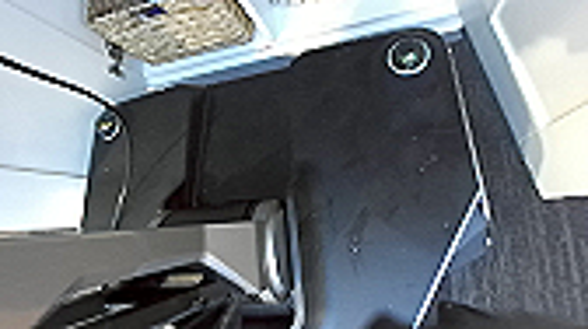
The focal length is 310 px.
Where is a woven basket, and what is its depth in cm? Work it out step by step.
Position in the image: (166, 29)
Endpoints: (96, 31), (253, 31)
Size in the image = 253 - 96 = 157 px
Real size: about 34.3 cm
Distance from the camera = focal length * real size / size in the image = 310 * 34.3 / 157 = 67.7 cm
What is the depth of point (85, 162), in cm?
65.6
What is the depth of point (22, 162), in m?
0.55
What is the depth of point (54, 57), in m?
0.61
